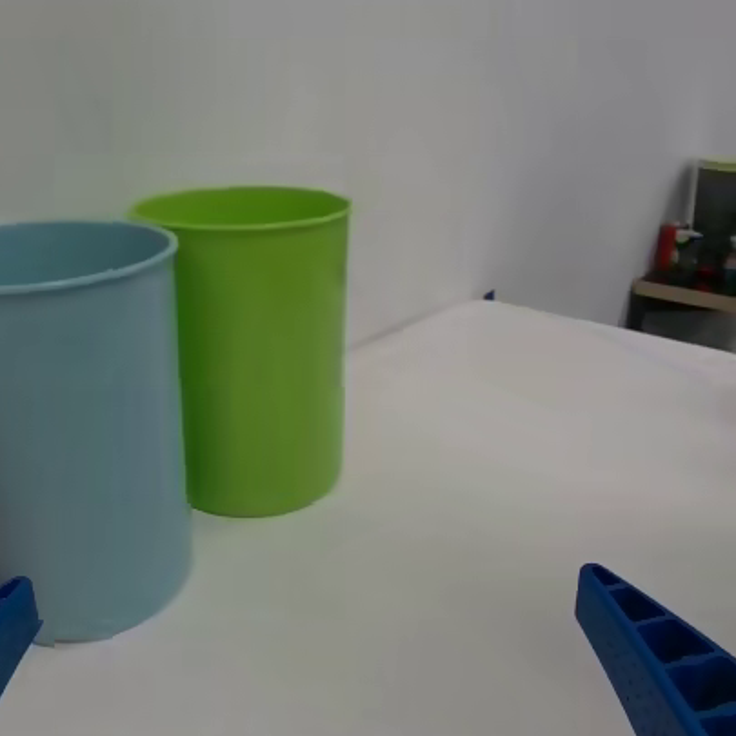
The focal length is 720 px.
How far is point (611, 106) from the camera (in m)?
1.164
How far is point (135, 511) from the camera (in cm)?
41.6
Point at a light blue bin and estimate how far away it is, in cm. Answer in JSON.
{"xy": [48, 397], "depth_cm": 36.0}
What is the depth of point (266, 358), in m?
0.494
